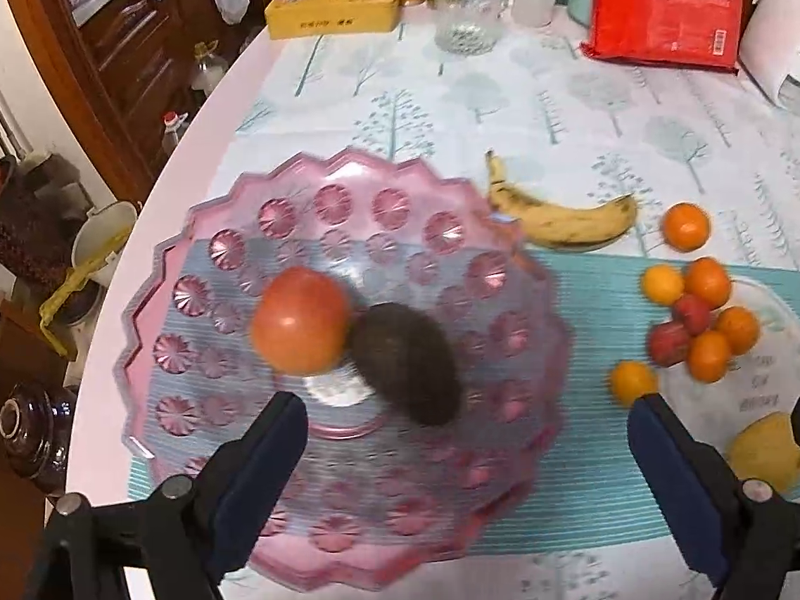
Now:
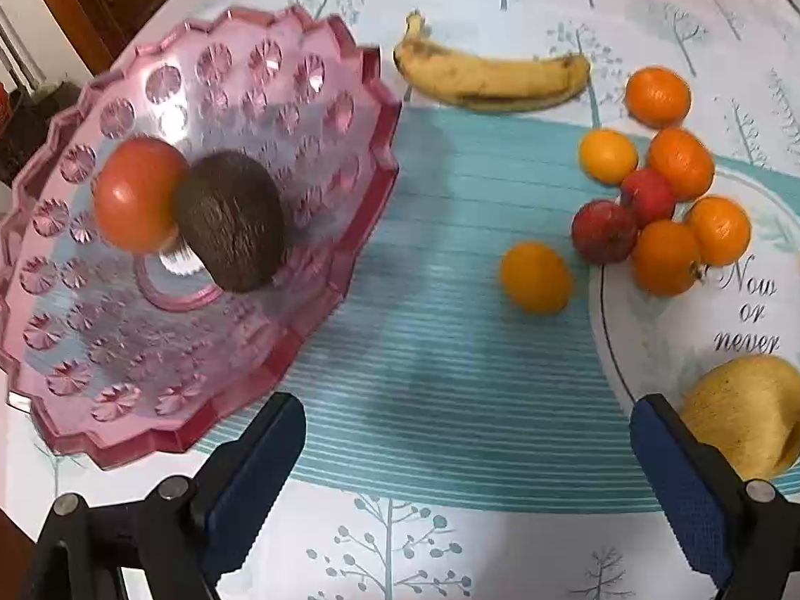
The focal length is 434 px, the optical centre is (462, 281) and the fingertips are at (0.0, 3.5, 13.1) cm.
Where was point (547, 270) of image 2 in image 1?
[640, 378]
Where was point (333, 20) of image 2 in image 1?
[465, 182]
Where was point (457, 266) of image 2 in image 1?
[575, 381]
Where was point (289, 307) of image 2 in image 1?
[495, 436]
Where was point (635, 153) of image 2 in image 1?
[679, 280]
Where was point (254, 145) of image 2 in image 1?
[384, 287]
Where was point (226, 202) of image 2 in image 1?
[411, 349]
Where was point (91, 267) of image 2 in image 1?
[233, 402]
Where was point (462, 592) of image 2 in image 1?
out of view
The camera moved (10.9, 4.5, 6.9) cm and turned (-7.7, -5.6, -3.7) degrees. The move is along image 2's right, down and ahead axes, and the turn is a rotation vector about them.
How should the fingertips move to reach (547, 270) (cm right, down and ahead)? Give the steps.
In image 1: (640, 378)
Lens distortion: too large to triangulate
Depth by eye ≈ 19.9 cm
Right of the camera = (x - centre x) × depth / focal length = (547 - 462) × 19.9 / 434 = 3.9 cm
Down from the camera = (y - centre y) × depth / focal length = (270 - 281) × 19.9 / 434 = -0.5 cm
Offset = (right, down, depth) - fingertips = (3.9, -0.5, 19.9) - (0.0, 3.5, 13.1) = (3.9, -4.0, 6.8) cm
If I closed now, would that point be between the fingertips? no
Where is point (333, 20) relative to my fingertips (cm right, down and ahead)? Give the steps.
In image 1: (465, 182)
Lens distortion: too large to triangulate
Depth by eye ≈ 20.4 cm
Right of the camera ≈ -7.3 cm
Down from the camera ≈ -14.6 cm
Offset = (right, down, depth) - fingertips = (-7.3, -14.6, 20.4) - (0.0, 3.5, 13.1) = (-7.3, -18.1, 7.3) cm
If I closed now, would that point be between the fingertips? no
